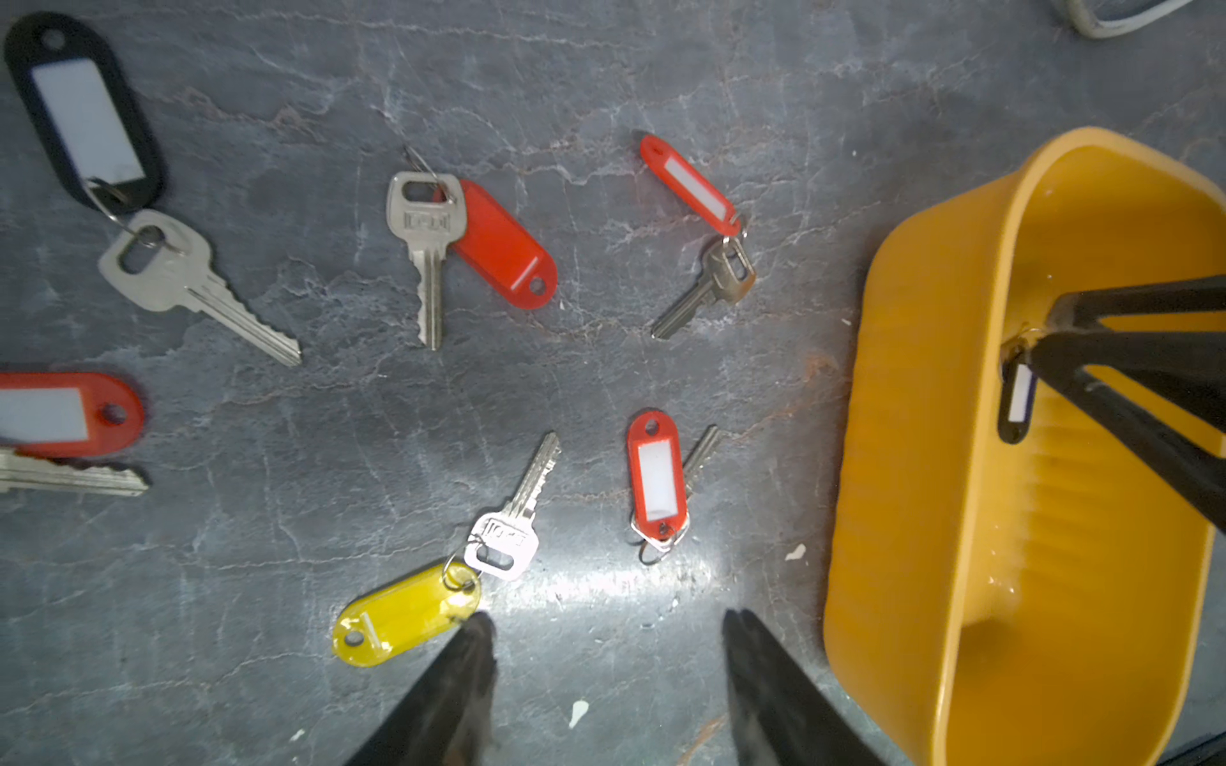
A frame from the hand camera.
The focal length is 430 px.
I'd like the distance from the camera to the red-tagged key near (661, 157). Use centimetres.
The red-tagged key near (661, 157) sits about 15.9 centimetres away.
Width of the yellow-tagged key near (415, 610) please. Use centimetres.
About 2.2 centimetres, judging by the image.
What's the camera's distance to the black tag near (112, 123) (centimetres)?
About 11.7 centimetres from the camera.
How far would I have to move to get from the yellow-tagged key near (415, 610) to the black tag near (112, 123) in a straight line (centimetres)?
I get 16.0 centimetres.
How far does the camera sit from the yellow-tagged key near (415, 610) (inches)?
Looks like 5.9 inches.
